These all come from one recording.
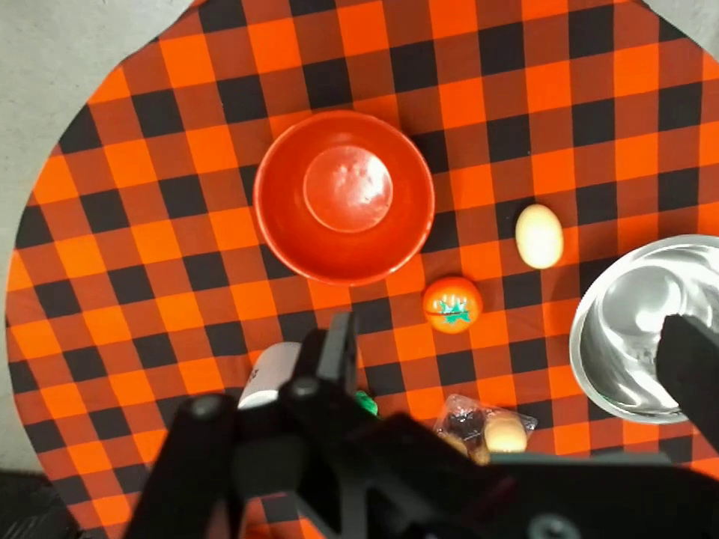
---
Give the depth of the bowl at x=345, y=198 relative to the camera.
It's 55.0 centimetres away.
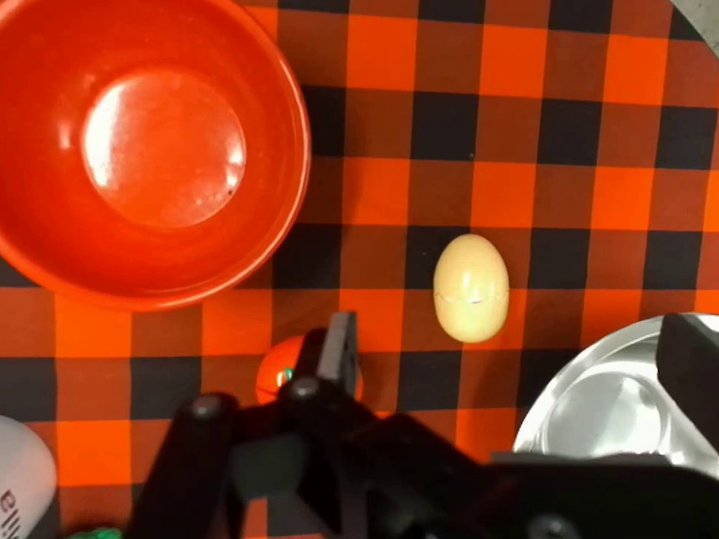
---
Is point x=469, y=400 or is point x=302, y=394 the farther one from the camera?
Looks like point x=469, y=400.
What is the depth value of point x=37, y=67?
Around 29.4 centimetres.
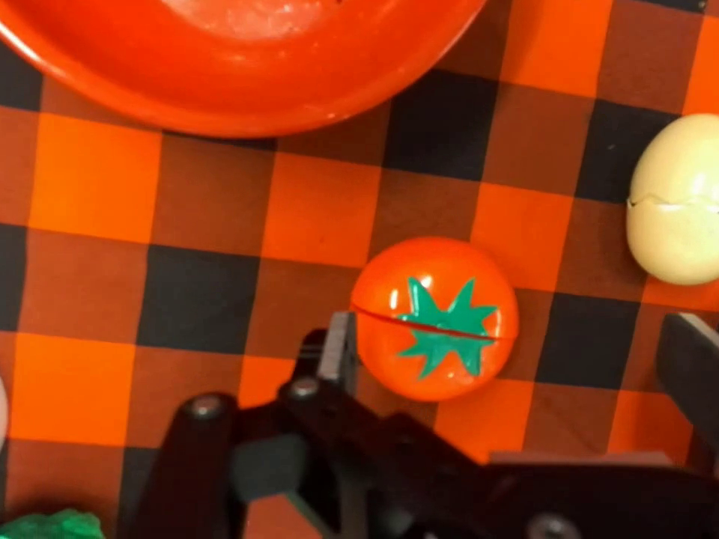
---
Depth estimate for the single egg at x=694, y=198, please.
The depth is 18.3 centimetres.
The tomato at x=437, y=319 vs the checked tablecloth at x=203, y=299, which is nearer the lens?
Going with the tomato.
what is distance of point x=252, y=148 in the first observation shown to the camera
That's 54.3 centimetres.
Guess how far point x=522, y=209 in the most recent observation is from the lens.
I'd say 21.9 centimetres.
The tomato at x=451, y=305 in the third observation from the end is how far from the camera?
It's about 54.3 centimetres away.
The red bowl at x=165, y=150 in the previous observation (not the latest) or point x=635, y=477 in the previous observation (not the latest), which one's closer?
Point x=635, y=477 in the previous observation (not the latest) sits closer.
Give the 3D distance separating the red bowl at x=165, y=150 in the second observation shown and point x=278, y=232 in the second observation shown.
The distance is about 9.2 centimetres.
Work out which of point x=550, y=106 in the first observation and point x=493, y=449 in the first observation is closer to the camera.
Point x=550, y=106 in the first observation, by the look of it.
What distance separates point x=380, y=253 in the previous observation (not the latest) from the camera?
Point x=380, y=253 in the previous observation (not the latest) sits about 33.7 centimetres away.
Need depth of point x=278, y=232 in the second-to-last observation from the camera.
It's 28.4 centimetres away.
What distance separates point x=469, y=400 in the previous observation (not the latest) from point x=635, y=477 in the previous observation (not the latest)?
It comes to 27.0 centimetres.
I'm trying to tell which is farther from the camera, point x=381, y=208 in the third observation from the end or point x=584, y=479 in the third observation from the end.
That would be point x=381, y=208 in the third observation from the end.
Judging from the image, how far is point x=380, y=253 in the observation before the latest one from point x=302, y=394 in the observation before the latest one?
Estimated: 22.7 centimetres.
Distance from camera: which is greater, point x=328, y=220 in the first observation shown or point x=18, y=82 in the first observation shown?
The farther one is point x=18, y=82 in the first observation shown.
